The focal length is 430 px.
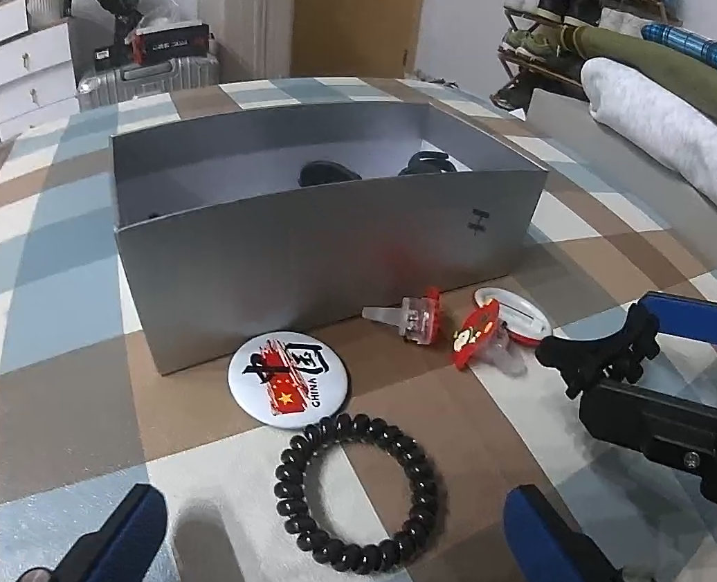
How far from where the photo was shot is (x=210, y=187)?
0.208 meters

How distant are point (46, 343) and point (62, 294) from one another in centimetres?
3.3

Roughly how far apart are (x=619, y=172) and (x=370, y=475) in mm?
448

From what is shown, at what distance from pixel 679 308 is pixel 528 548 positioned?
13.9 centimetres

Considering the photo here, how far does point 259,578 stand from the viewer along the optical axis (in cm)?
9.5

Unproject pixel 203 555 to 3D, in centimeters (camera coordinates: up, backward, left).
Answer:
(-7.3, -9.8, 4.4)

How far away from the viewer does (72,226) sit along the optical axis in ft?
0.715

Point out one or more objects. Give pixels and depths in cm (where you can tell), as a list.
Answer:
- white blanket [702, 162]
- black coil bracelet [357, 495]
- grey open box [320, 260]: 15.1 cm
- white China badge [293, 378]: 14.3 cm
- face-down white badge [515, 316]: 18.4 cm

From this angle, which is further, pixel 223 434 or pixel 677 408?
pixel 223 434

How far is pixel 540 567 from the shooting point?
0.074 metres

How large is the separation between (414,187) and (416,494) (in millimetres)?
104

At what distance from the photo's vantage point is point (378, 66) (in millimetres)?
2209

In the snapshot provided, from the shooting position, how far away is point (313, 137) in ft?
0.725

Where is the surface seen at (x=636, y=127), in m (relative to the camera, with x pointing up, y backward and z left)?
(0.183, -0.349, -0.283)

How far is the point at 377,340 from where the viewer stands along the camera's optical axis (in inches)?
6.76

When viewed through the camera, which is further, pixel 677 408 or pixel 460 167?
pixel 460 167

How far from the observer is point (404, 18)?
206.4 cm

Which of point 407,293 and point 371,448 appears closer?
point 371,448
